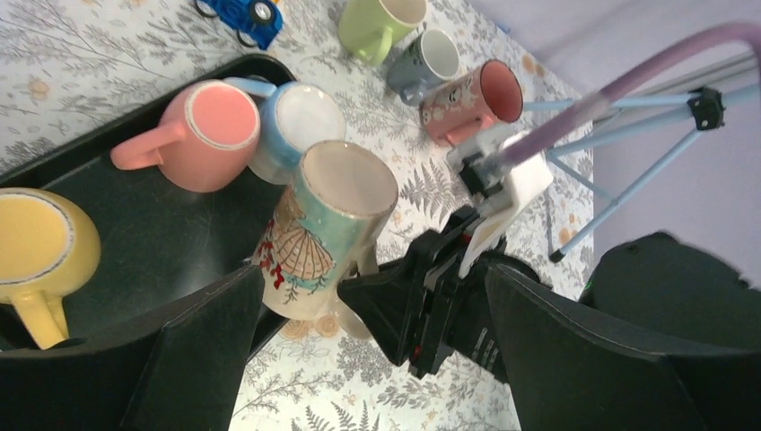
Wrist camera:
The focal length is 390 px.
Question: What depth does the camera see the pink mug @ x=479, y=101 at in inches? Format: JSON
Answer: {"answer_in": 19.1}

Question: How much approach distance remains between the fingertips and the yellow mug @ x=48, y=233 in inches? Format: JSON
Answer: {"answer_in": 2.4}

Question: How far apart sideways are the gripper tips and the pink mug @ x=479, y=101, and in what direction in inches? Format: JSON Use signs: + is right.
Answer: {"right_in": 4.9}

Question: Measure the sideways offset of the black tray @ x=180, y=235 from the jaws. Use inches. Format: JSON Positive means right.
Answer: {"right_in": -7.5}

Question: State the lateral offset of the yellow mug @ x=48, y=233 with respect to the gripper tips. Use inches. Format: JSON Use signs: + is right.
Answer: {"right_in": -7.9}

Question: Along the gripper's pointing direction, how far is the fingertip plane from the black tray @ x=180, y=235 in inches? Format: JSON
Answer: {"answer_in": 5.6}

